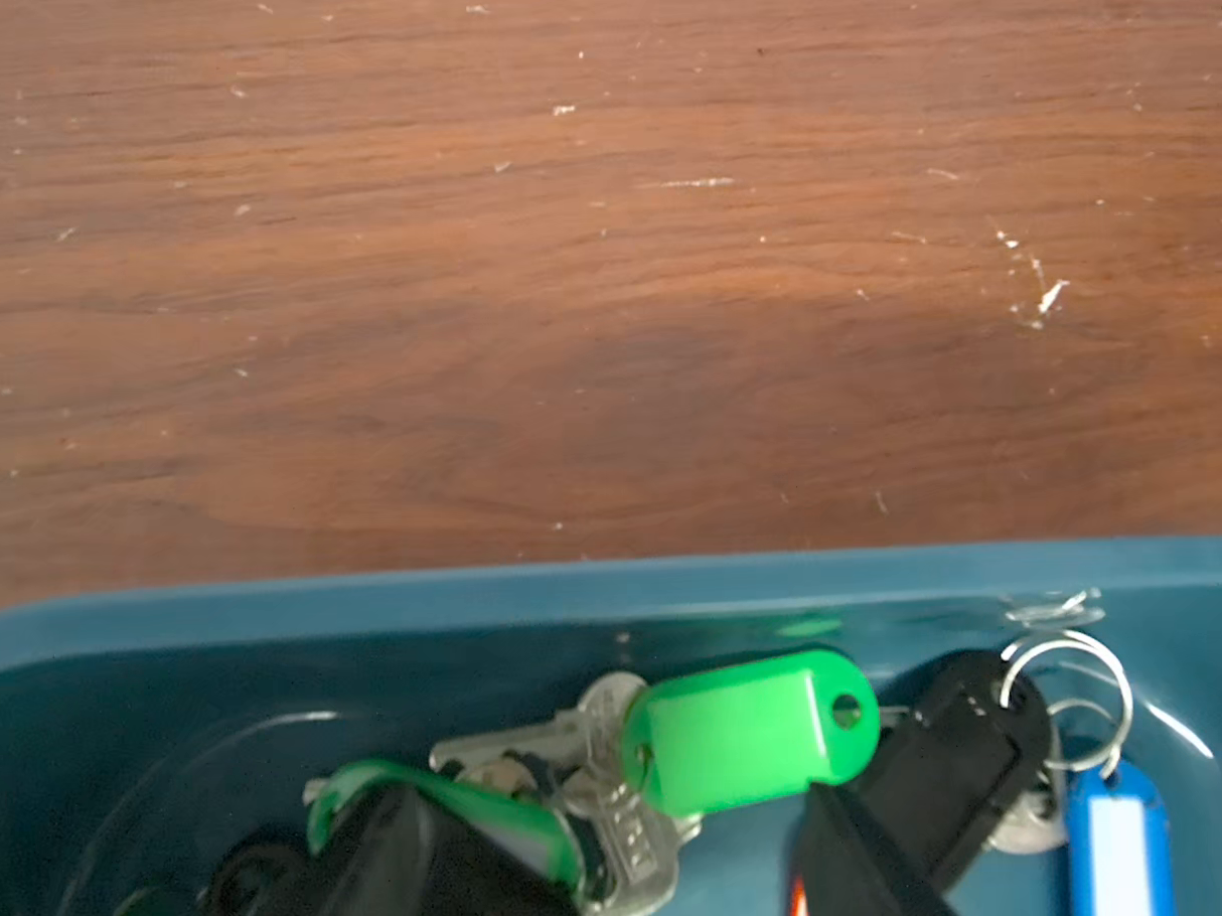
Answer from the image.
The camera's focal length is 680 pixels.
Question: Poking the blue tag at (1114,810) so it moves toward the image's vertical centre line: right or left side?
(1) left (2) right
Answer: (2) right

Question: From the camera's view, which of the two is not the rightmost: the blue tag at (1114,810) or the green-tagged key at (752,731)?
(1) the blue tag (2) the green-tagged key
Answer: (2) the green-tagged key

